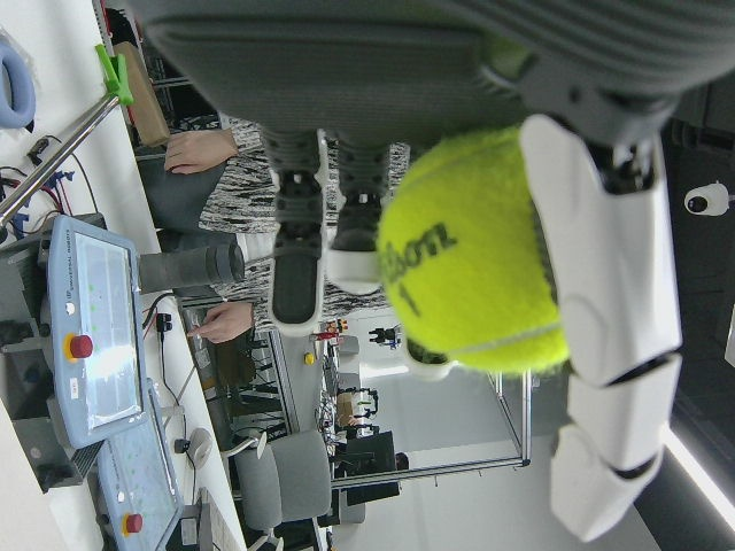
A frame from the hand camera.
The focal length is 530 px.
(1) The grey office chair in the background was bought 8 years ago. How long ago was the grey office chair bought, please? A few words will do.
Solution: 8 years ago
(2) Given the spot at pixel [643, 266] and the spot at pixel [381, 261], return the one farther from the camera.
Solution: spot at pixel [381, 261]
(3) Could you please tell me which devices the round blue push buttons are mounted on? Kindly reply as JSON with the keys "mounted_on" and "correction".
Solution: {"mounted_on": "the tablet-like control panels", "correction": "The round push buttons are red, not blue."}
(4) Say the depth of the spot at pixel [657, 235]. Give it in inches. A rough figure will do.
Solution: 3
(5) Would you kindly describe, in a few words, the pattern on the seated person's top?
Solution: Black and white streaks
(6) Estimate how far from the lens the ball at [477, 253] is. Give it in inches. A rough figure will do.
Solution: 4
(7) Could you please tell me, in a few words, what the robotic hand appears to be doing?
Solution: Gripping a tennis ball
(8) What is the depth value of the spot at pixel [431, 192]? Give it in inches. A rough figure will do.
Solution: 4
